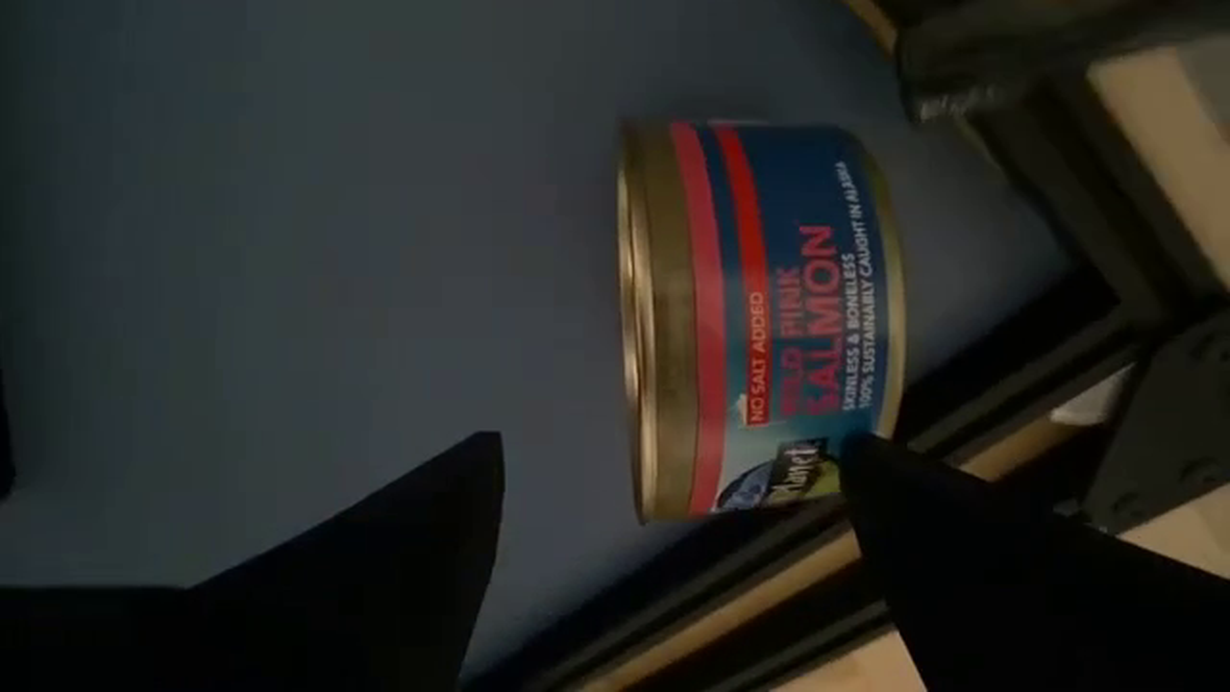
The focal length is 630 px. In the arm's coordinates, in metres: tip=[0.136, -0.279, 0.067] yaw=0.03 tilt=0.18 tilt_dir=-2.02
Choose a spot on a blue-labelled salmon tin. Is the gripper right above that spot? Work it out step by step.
Blue-labelled salmon tin: at (758, 316)
Going straight down, the gripper lands at: (680, 432)
Error right in the picture ≈ 0.012 m
Error up in the picture ≈ 0.022 m
Picture right, in the arm's axes = (cos(yaw), sin(yaw)) = (cos(0.03), sin(0.03)) = (1.000, 0.030)
Picture up, in the arm's axes = (-sin(yaw), cos(yaw)) = (-0.030, 1.000)
Move = error right × picture right + error up × picture up = 0.012 × (1.000, 0.030) + 0.022 × (-0.030, 1.000) = (0.011, 0.022) m
Target = tip + move = (0.136, -0.279) + (0.011, 0.022) = (0.147, -0.257) m
Length of the move = √(0.011² + 0.022²) = 0.025 m
Lined up (within 0.02 m)? 0.025 ≥ 0.02, so no
